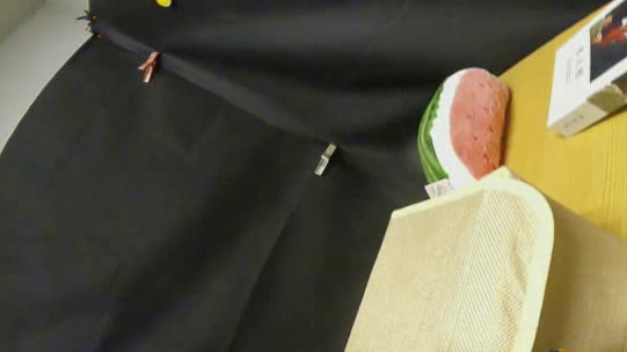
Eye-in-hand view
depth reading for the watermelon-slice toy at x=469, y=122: 54.1 cm.
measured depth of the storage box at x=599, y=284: 19.1 cm.
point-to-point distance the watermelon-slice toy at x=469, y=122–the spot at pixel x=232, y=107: 86.2 cm.
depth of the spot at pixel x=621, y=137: 31.0 cm.
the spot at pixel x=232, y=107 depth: 121.8 cm.
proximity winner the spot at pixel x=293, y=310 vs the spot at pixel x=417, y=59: The spot at pixel x=417, y=59.
